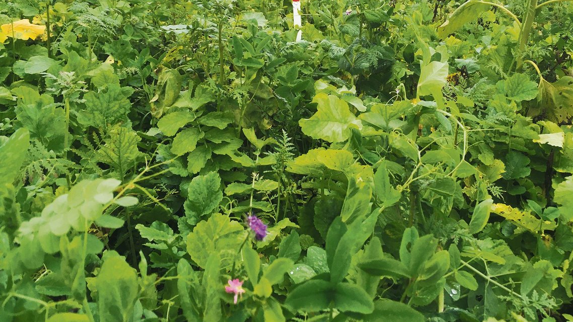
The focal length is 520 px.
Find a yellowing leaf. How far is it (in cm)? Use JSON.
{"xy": [522, 218], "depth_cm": 58.5}
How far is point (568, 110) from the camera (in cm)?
77.5
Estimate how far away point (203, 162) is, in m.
0.630
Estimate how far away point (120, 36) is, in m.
0.843
